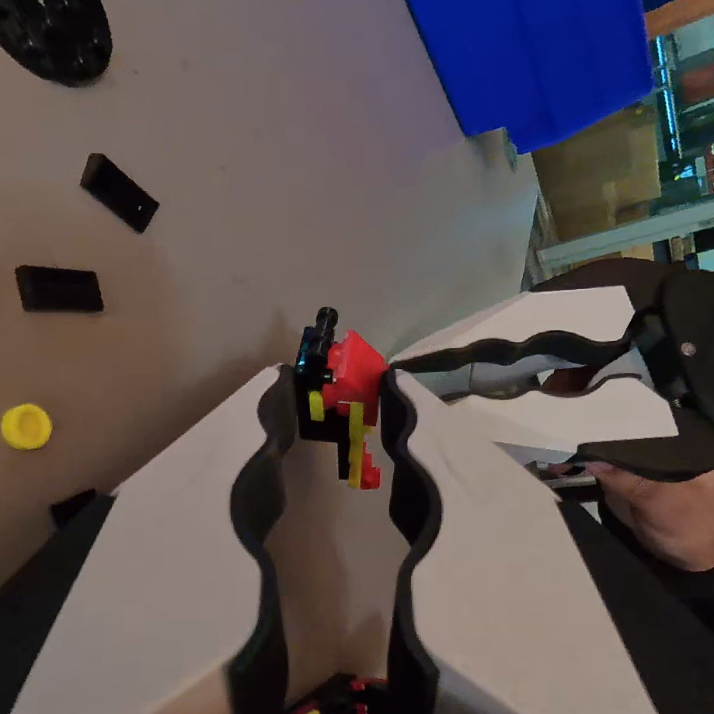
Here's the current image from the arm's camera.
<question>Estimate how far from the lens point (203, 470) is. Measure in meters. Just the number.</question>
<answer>0.098</answer>
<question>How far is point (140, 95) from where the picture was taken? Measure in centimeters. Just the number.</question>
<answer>15.5</answer>
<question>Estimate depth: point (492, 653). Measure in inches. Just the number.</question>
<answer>2.7</answer>
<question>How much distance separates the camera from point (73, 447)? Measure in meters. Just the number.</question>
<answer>0.117</answer>
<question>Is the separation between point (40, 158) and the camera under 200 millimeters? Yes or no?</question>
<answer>Yes</answer>
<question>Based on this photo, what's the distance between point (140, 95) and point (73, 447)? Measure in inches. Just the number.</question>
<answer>3.4</answer>
